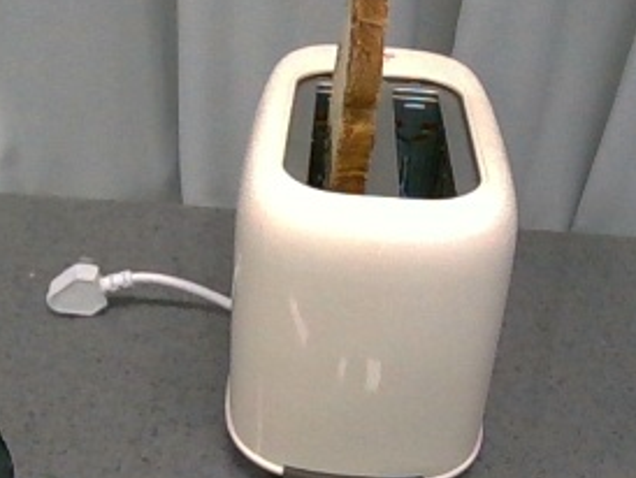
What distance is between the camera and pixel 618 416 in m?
0.546

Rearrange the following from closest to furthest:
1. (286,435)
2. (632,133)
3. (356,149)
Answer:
1. (356,149)
2. (286,435)
3. (632,133)

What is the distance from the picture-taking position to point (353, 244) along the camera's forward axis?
40.1 cm

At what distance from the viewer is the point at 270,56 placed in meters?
0.678

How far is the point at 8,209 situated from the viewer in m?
0.719

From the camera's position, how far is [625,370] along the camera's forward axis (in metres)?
0.585

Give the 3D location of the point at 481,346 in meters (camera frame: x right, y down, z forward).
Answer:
(0.077, 0.051, 0.435)

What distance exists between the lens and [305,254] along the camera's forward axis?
406 mm

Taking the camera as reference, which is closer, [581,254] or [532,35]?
[532,35]

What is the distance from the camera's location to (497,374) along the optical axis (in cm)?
57.2

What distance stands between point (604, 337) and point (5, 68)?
47.6cm

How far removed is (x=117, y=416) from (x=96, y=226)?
0.726 ft

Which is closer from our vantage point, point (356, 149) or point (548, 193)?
point (356, 149)

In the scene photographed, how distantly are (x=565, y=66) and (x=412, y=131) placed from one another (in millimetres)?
197

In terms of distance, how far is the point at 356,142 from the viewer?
41.1 cm

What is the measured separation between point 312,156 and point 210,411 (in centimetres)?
16.3

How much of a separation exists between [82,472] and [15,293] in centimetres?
18.3

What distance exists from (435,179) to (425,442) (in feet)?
0.459

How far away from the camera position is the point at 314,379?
434 millimetres

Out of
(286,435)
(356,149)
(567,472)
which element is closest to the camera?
(356,149)

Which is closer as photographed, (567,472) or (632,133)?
(567,472)

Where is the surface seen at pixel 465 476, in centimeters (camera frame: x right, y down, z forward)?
(7.9, 12.8, 49.3)

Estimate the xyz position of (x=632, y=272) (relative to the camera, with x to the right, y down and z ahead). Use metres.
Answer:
(0.234, 0.026, 0.692)
